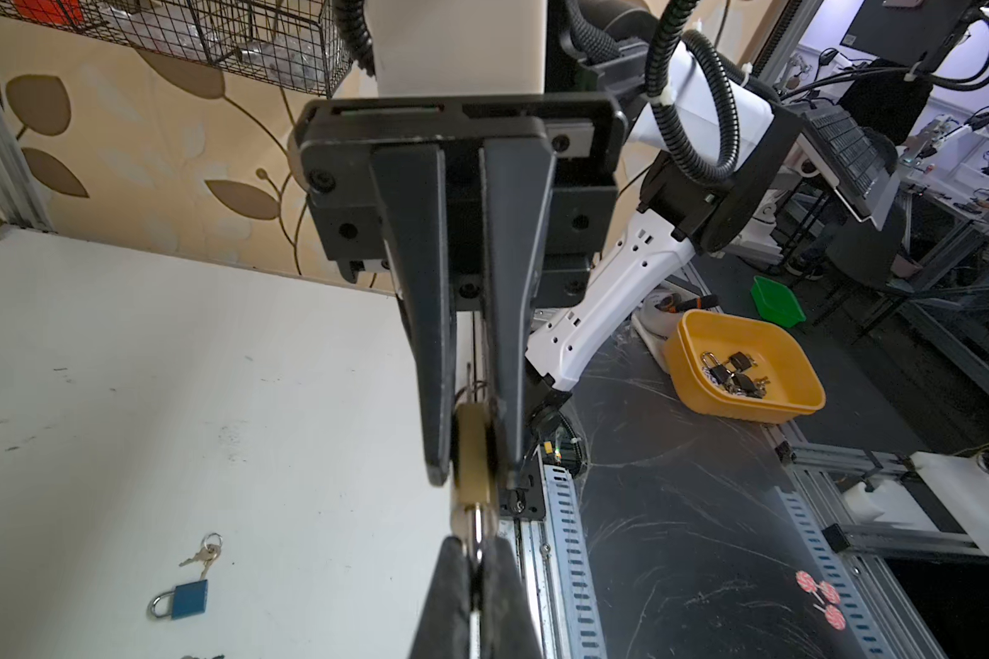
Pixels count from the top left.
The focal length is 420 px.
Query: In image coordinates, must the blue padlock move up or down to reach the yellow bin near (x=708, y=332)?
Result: up
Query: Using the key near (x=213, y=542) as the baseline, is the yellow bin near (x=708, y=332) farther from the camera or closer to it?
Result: farther
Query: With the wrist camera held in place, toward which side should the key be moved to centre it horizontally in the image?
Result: right
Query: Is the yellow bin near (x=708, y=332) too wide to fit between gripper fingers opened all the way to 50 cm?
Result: no
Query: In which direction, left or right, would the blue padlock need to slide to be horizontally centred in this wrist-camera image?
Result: right
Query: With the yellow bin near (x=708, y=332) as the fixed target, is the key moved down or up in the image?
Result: up
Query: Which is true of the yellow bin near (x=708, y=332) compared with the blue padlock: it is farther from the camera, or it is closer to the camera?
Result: farther
